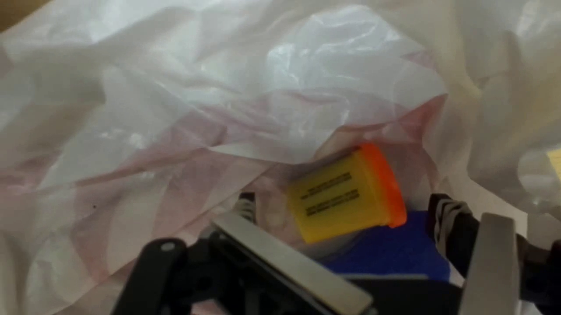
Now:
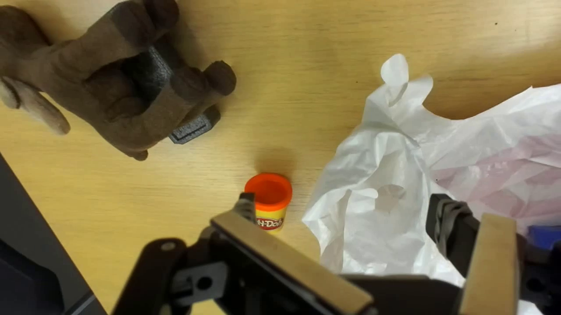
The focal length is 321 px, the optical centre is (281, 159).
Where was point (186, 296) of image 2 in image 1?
on the gripper
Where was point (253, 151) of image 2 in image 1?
out of view
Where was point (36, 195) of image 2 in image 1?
out of view
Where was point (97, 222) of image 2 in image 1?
out of view
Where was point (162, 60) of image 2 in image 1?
out of view
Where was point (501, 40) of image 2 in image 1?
out of view
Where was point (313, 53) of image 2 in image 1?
out of view
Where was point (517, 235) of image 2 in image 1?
on the gripper
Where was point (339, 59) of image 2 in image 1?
out of view
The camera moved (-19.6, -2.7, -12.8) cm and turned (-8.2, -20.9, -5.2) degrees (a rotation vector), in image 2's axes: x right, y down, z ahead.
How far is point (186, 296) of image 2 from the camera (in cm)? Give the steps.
In image 1: it moves with the camera, so can't triangulate
Depth by eye ≈ 10.7 cm
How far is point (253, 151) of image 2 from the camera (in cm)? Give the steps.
In image 1: out of view, so can't triangulate
Depth by eye ≈ 35.5 cm
